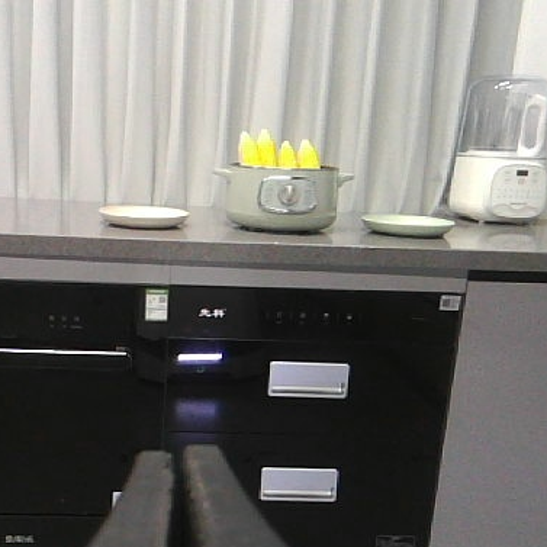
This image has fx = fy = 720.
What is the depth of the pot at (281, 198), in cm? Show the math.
True size ≈ 22.8 cm
Endpoints: (226, 197), (335, 199)
Size in the image = sqrt((335 - 226)^2 + (199 - 197)^2) = 109 px
Distance = focal length * true size / size in the image = 720 * 22.8 / 109 = 150.6 cm
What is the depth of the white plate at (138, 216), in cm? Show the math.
True size ≈ 17.6 cm
Endpoints: (100, 214), (184, 219)
Size in the image = sqrt((184 - 100)^2 + (219 - 214)^2) = 84 px
Distance = focal length * true size / size in the image = 720 * 17.6 / 84 = 150.9 cm
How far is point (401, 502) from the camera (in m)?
1.550
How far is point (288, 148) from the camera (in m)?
1.649
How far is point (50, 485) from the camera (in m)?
1.493
